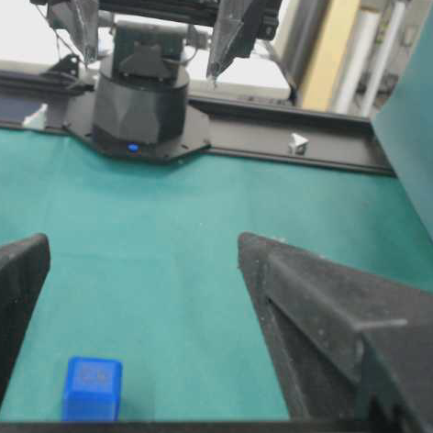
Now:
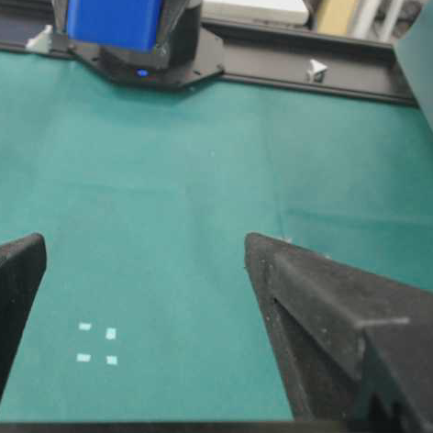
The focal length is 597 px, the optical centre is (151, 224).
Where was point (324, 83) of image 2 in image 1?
[306, 155]
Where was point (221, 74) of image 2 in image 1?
[207, 148]
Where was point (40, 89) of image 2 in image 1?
[36, 163]
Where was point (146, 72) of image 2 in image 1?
[136, 147]
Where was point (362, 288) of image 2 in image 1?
on the gripper
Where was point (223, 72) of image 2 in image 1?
[209, 146]
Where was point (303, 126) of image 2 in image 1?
[286, 196]
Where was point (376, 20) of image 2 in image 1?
[357, 93]
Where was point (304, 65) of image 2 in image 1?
[286, 139]
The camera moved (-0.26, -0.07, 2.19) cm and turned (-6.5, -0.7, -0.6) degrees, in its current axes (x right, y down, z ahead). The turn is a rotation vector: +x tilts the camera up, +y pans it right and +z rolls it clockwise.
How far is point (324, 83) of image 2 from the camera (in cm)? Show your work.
In image 1: (306, 155)
Lens distortion: small
With the camera's turn undone = (306, 155) rotated by (6.5, 0.7, 0.6) degrees = (318, 87)
Shift in x = 318 - 324 = -6 px, too small to triangulate
Depth ≈ 76.1 cm
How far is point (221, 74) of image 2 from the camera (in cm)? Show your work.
In image 1: (207, 148)
Lens distortion: small
With the camera's turn undone = (207, 148) rotated by (6.5, 0.7, 0.6) degrees = (217, 78)
Shift in x = 217 - 221 = -4 px, too small to triangulate
Depth ≈ 72.5 cm
